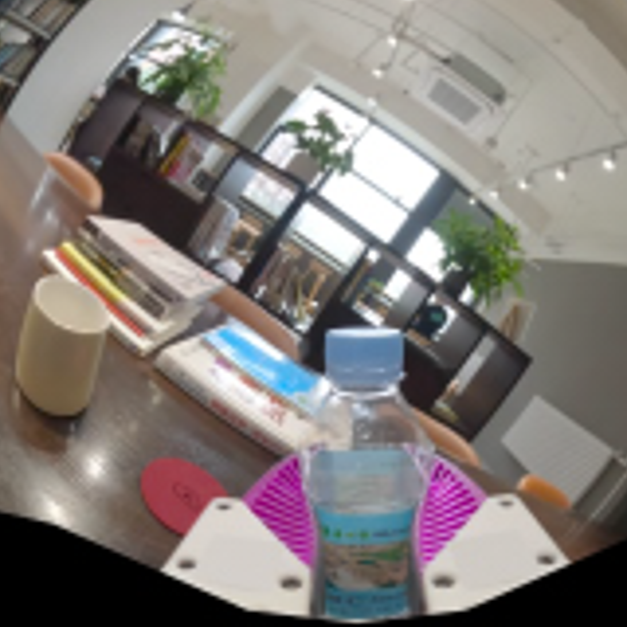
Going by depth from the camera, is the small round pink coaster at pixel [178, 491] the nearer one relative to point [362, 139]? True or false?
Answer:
true
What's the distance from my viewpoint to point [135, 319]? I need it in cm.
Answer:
42.1 cm
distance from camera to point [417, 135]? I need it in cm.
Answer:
520.5 cm
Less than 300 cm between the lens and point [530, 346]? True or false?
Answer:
false
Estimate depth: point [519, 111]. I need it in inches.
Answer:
133.6 in
